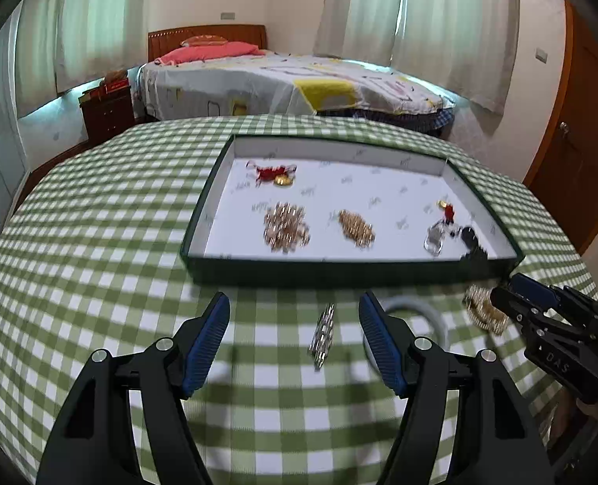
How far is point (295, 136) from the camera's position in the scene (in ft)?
0.966

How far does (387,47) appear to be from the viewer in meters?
1.271

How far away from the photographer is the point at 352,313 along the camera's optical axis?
6.53 inches

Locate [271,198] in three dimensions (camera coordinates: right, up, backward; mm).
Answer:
(-28, 47, -248)

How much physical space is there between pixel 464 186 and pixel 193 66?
4.254 feet

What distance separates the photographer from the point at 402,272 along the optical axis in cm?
16.5

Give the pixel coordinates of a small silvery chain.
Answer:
(323, 335)

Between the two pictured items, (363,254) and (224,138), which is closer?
(363,254)

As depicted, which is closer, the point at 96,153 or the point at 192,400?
the point at 192,400

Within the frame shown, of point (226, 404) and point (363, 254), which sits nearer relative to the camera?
point (226, 404)

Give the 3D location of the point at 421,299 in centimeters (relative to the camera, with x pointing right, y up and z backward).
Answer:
(10.1, -4.7, -17.5)

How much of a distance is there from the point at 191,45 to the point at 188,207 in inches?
85.65

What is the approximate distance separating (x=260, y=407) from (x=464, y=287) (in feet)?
0.657

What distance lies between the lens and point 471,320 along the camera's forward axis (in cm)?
16.3

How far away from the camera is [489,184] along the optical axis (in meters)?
0.369

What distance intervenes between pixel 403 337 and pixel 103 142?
2.257 metres

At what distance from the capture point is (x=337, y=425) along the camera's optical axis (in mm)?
111

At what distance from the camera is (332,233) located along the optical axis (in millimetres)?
220
